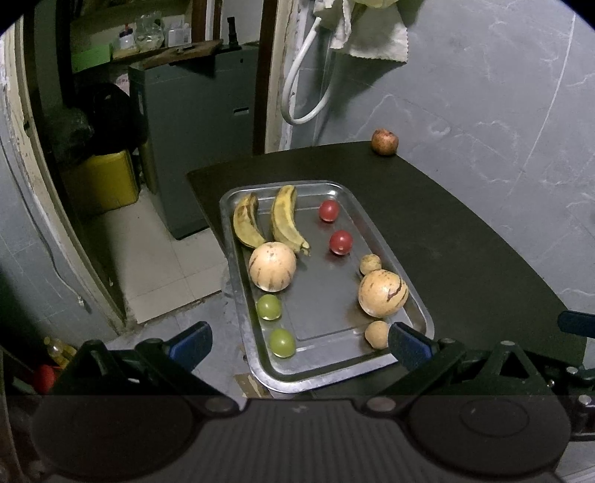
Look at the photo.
If a robot misplaced the small brown fruit at (370, 263) onto the striped round fruit at (272, 266)'s location, which direction in the image fixes it, right or left? Right.
Which side of the frame, right or left, would you cut away to lose the lone reddish apple while keeping the striped round fruit at (272, 266)? Right.
If the rule is 'grab the striped round fruit at (272, 266) unless it is closer to the camera than the lone reddish apple', should the striped round fruit at (272, 266) be grabbed? No.
